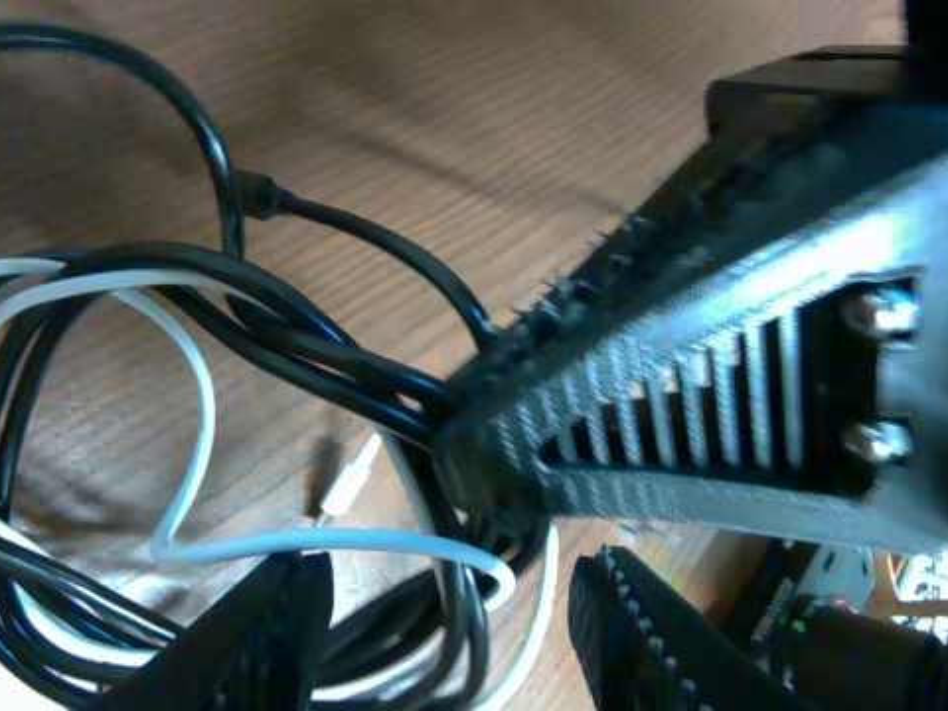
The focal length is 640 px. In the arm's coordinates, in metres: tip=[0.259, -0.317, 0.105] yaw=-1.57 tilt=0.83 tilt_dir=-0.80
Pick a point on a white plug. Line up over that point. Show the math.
White plug: pixel (342, 492)
Going straight down, the gripper lands at: (204, 497)
Offset right in the image ≈ 0.045 m
Offset up in the image ≈ -0.001 m
Image right, in the arm's axes = (cos(yaw), sin(yaw)) = (cos(-1.57), sin(-1.57)) = (0.001, -1.000)
Image up, in the arm's axes = (-sin(yaw), cos(yaw)) = (1.000, 0.001)
Move = offset right * image right + offset up * image up = 0.045 * (0.001, -1.000) + (-0.001) * (1.000, 0.001) = (-0.001, -0.045) m
New position = tip + move = (0.259, -0.317) + (-0.001, -0.045) = (0.258, -0.362) m
Length of the move = sqrt((-0.001)^2 + (-0.045)^2) = 0.045 m
Lined up before the move (within 0.02 m)? 0.045 >= 0.02, so no
